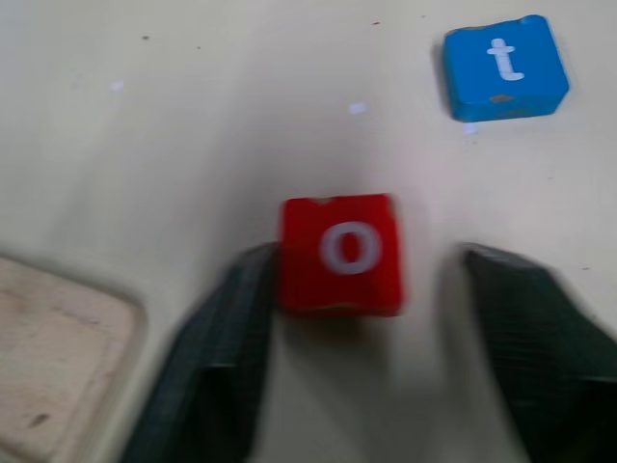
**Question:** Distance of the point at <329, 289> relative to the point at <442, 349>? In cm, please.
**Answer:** Approximately 3.1 cm.

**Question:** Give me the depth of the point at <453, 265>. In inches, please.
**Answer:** Approximately 3.9 in.

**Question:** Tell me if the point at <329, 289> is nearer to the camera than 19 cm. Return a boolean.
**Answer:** True

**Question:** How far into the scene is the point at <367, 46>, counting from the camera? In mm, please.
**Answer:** Approximately 133 mm.

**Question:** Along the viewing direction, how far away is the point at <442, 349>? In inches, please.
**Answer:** Approximately 3.6 in.

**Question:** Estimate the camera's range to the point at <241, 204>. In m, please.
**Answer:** Approximately 0.113 m.

